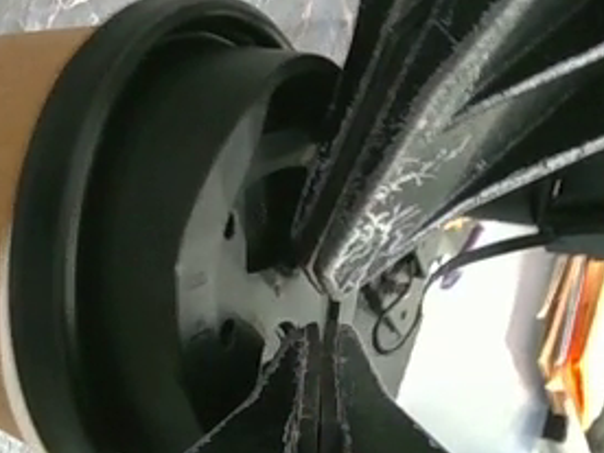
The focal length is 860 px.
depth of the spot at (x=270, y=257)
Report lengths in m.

Roughly 0.141 m.

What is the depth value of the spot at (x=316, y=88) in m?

Around 0.141 m.

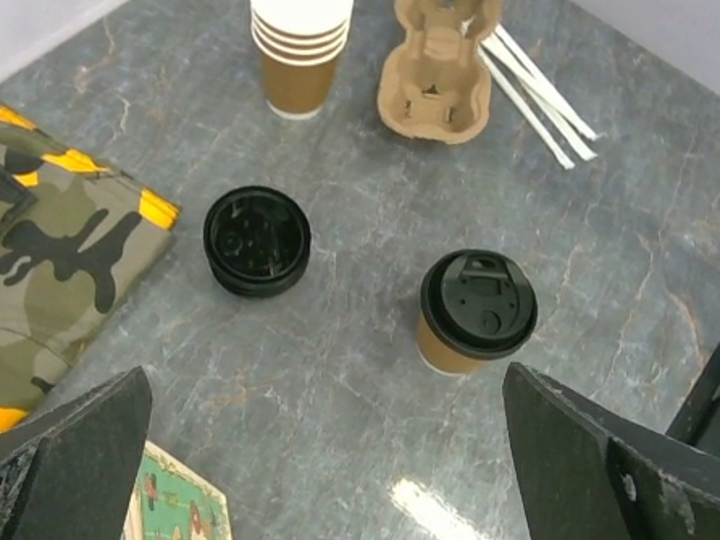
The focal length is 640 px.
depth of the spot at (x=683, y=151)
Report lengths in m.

Roughly 0.713 m.

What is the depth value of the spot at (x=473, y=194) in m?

Around 0.646 m.

